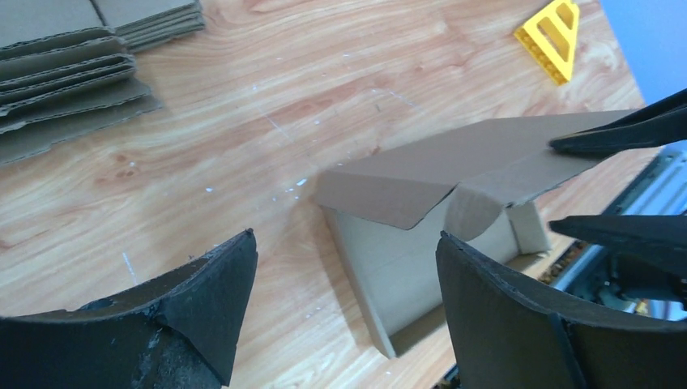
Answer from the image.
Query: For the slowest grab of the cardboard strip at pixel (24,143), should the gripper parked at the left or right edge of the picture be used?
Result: Right
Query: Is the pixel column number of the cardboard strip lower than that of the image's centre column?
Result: Yes
